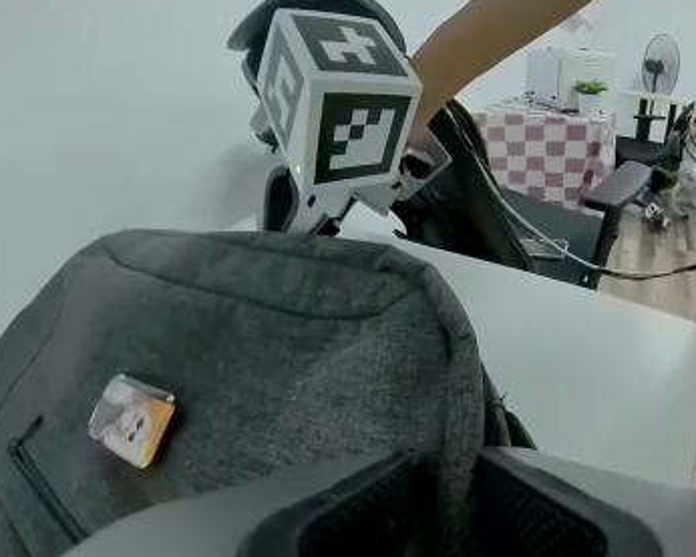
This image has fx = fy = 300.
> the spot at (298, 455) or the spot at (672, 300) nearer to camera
the spot at (298, 455)
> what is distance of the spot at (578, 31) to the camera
around 156.8 cm
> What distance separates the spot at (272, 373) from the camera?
around 16.3 cm
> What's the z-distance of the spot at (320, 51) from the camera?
around 13.5 cm
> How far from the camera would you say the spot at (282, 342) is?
around 17.2 cm
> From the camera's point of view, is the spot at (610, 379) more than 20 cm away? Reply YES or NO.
NO
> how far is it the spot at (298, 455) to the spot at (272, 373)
around 4.7 cm
